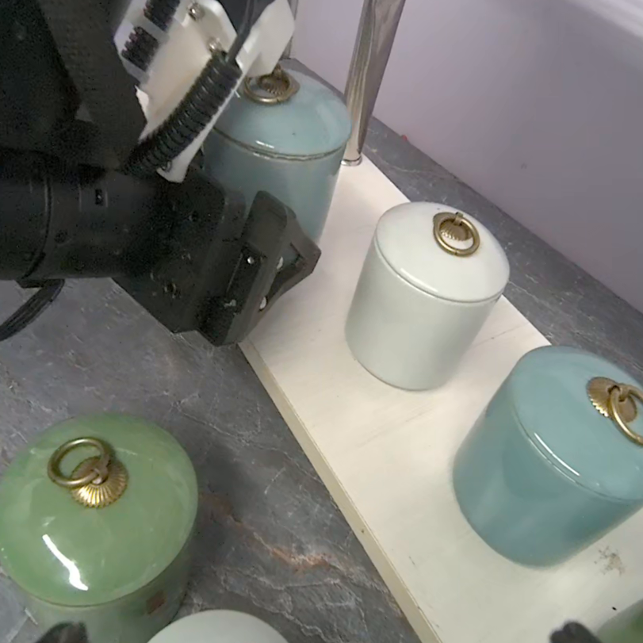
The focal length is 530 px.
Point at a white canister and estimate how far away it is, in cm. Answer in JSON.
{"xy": [431, 284], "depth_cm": 26.7}
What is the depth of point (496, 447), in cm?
24.5
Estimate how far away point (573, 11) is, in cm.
50.0
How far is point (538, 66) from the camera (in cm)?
53.7
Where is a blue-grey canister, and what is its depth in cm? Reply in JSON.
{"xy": [569, 449], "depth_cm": 21.6}
